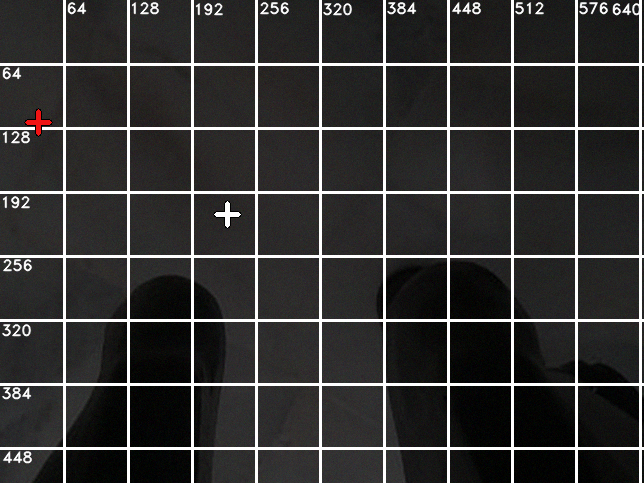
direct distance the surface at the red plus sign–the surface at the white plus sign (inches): 7
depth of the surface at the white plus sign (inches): 23
